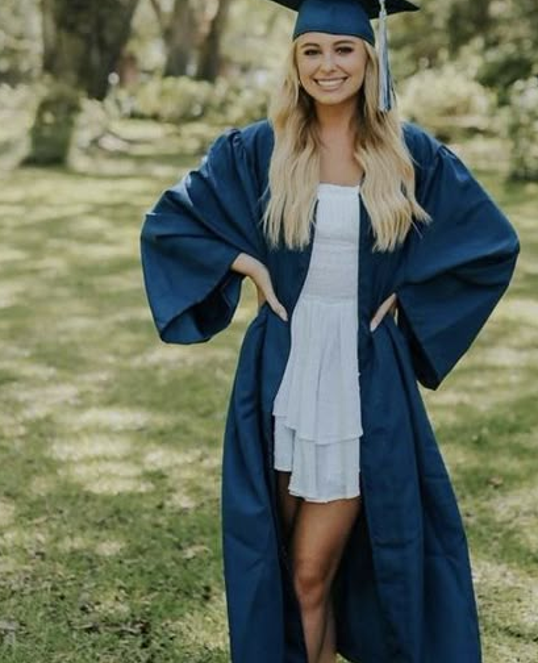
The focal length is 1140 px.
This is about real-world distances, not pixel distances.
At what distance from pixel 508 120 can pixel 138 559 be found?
11.1m

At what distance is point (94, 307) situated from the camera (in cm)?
849

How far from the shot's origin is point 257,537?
9.33ft

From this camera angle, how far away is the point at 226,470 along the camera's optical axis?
2911mm

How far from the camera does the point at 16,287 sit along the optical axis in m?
9.14

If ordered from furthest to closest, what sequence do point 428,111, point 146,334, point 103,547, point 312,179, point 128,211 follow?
point 428,111, point 128,211, point 146,334, point 103,547, point 312,179

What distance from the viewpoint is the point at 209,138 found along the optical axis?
820 inches

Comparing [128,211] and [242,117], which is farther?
[242,117]

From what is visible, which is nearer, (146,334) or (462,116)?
(146,334)

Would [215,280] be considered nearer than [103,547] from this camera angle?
Yes

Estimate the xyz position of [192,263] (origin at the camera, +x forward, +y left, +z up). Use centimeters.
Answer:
(294, 20, 18)

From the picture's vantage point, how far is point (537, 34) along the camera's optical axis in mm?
19065

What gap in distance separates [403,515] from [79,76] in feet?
49.4

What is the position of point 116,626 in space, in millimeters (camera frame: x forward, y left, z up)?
(3982, 516, -1004)

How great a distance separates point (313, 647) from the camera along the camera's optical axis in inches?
118

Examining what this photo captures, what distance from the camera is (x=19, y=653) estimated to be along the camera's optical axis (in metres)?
3.82

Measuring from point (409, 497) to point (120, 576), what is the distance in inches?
70.2

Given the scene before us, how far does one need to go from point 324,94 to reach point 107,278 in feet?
22.3

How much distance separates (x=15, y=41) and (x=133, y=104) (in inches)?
859

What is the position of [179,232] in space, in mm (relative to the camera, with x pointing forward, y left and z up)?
(2923, 228, 255)

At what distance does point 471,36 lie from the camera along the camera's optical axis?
20.3m

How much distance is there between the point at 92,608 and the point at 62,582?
0.24 m

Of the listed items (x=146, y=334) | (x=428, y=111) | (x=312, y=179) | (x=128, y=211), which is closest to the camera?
(x=312, y=179)
